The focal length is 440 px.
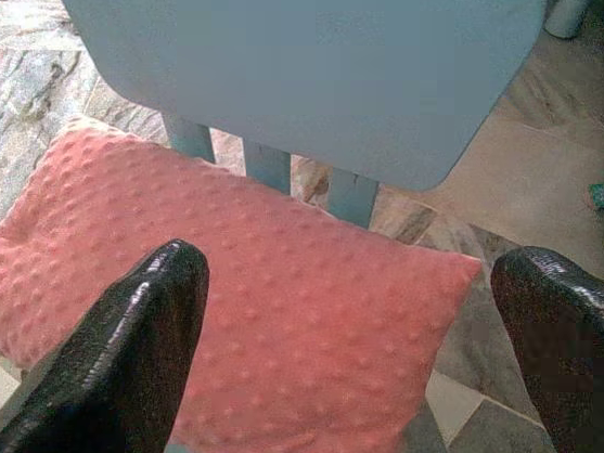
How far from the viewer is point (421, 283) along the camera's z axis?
1.080 feet

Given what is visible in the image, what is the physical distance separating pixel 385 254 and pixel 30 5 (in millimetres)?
1427

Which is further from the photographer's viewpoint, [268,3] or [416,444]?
[416,444]

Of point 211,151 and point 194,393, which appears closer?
point 194,393

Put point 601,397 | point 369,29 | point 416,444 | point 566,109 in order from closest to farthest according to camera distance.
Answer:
point 601,397, point 369,29, point 416,444, point 566,109

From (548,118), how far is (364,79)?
0.91m

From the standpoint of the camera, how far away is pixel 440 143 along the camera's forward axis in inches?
12.94

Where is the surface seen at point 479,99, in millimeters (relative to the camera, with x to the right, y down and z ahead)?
(118, -85, 288)

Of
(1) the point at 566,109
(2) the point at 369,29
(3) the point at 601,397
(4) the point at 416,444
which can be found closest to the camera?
(3) the point at 601,397

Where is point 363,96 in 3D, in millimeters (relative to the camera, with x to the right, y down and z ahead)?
(46, -96, 324)

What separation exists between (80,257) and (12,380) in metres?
0.58

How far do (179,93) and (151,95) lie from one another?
0.04m

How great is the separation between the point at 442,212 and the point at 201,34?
0.70 m

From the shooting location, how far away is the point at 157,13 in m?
0.34

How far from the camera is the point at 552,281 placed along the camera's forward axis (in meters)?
0.08

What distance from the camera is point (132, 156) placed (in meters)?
0.41

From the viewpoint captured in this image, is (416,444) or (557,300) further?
(416,444)

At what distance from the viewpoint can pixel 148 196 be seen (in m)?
0.38

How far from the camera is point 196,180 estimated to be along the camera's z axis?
0.38m

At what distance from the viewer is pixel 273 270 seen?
1.088 ft

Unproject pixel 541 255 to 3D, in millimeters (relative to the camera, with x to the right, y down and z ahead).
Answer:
(49, 6, 89)

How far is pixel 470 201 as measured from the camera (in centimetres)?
92.7

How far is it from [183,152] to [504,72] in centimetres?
31.0
